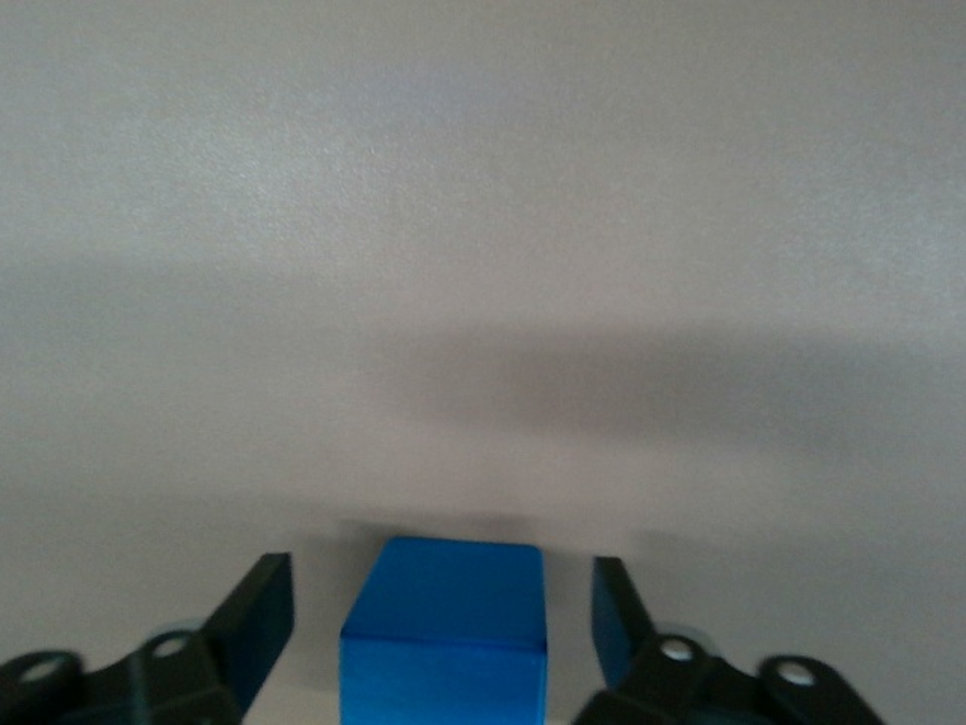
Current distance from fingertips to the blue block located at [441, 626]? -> 19 mm
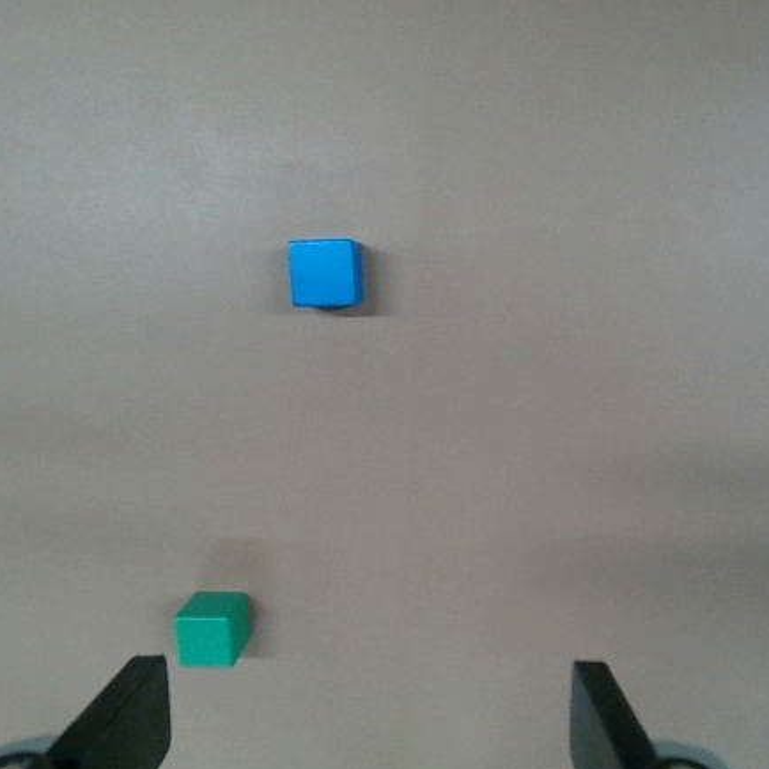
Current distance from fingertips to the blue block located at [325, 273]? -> 411 mm
